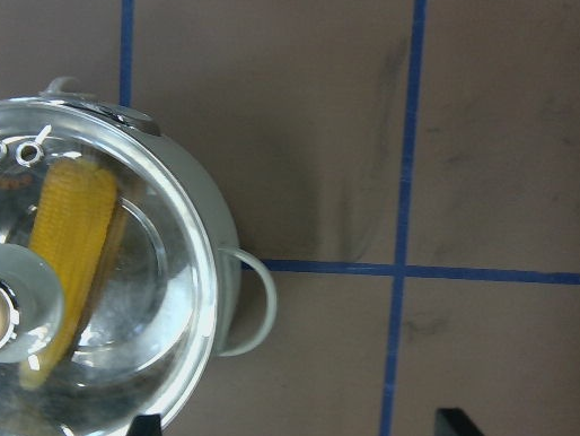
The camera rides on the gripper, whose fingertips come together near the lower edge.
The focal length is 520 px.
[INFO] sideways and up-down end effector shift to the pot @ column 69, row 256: left: 14 centimetres and up: 2 centimetres
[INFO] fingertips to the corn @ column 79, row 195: 26 centimetres
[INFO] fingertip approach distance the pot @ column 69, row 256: 21 centimetres
